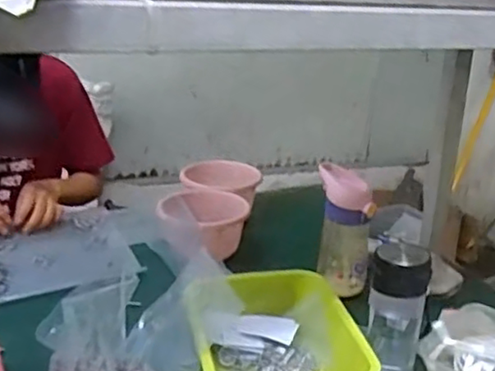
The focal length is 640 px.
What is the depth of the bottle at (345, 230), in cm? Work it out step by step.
Endpoints: (346, 168), (344, 298)
Real span ≈ 19.9 cm
Apparent span = sqrt((346 - 344)^2 + (298 - 168)^2) = 130 px
Depth = focal length * real span / apparent span = 640 * 19.9 / 130 = 98.0 cm
